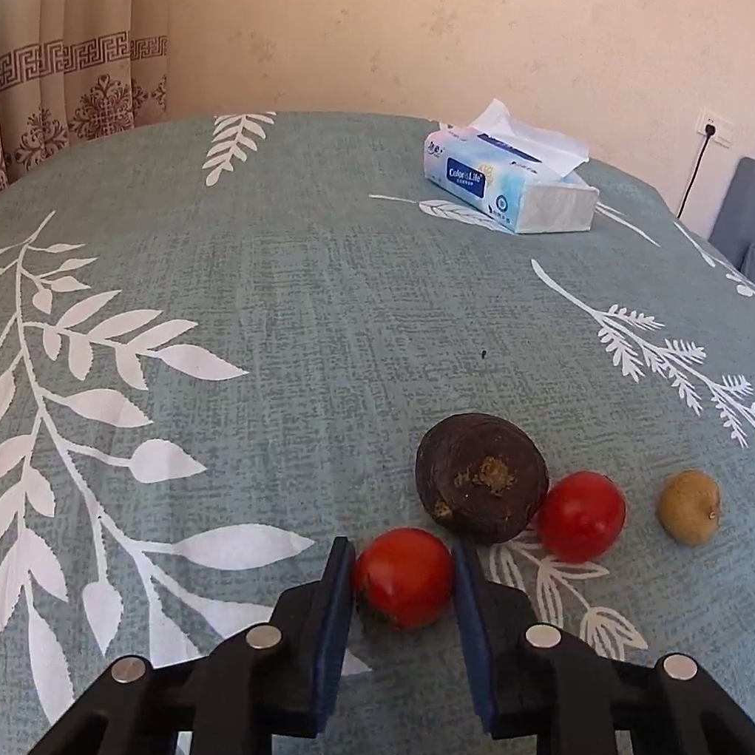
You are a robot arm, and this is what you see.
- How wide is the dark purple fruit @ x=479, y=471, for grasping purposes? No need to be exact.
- Approximately 4 cm
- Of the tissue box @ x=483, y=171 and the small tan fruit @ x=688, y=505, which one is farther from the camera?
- The tissue box
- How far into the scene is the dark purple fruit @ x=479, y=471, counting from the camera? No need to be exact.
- Approximately 13 cm
